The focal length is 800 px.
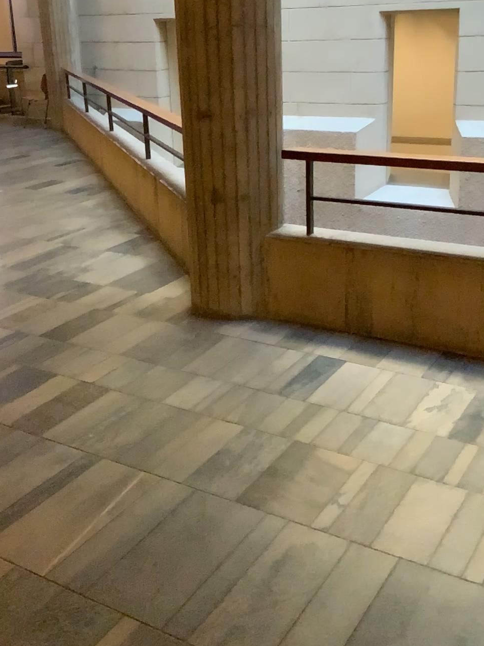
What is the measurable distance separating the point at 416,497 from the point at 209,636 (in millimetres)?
919

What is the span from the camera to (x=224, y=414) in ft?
11.1

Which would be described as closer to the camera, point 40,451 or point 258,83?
point 40,451

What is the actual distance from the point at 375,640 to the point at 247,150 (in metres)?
2.50

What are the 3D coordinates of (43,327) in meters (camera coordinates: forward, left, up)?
(4.32, 1.07, -0.02)

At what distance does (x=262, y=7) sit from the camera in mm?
3822

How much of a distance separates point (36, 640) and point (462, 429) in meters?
1.77

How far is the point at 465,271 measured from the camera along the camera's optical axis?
12.3ft

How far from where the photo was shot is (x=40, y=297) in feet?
15.6

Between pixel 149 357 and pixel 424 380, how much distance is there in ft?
4.28

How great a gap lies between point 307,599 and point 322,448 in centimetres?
83

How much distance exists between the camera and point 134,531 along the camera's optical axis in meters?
2.66

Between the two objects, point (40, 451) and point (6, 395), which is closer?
point (40, 451)

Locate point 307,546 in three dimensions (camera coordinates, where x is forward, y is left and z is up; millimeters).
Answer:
(2572, -204, -691)

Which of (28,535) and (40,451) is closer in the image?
(28,535)

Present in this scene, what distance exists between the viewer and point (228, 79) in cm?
387

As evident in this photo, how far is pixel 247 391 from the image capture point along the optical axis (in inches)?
141

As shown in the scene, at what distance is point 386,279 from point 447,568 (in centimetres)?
179

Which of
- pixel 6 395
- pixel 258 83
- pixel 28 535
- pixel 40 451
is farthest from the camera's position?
pixel 258 83

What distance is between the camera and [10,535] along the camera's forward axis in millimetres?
2658

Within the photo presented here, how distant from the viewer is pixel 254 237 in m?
4.19

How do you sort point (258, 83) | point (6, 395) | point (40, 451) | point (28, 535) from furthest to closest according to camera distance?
point (258, 83) → point (6, 395) → point (40, 451) → point (28, 535)

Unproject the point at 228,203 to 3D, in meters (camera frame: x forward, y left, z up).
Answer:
(4.11, 0.07, 0.62)
